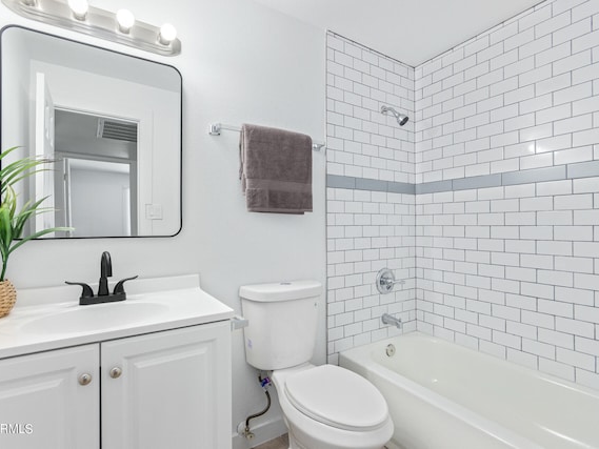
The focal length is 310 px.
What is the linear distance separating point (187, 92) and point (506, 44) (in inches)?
76.6

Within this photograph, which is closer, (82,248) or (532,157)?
(82,248)

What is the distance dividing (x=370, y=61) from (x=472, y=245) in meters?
1.48

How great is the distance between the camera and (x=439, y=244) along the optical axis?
7.73ft

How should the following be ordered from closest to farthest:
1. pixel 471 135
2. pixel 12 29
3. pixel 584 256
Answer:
pixel 12 29
pixel 584 256
pixel 471 135

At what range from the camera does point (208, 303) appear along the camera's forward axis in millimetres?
1266

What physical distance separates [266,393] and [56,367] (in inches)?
46.1

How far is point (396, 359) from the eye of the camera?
2247mm

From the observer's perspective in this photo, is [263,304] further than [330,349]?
No

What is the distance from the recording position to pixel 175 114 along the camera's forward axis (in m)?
1.54

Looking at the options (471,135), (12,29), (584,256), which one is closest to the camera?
(12,29)

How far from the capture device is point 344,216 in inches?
83.9

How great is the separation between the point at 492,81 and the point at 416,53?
597mm

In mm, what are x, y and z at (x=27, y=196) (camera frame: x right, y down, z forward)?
(-1101, -115, 1257)

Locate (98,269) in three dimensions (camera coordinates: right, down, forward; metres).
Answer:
(-0.88, 0.20, 1.37)

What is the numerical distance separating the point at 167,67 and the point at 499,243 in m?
2.15

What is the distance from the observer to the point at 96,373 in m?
0.92

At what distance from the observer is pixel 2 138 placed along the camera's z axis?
120 centimetres

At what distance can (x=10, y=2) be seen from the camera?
3.99ft

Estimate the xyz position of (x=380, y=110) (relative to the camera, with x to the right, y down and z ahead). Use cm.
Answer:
(59, -83, 231)

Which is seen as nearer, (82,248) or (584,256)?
(82,248)

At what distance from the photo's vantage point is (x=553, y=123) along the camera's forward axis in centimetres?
176

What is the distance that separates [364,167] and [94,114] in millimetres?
1625
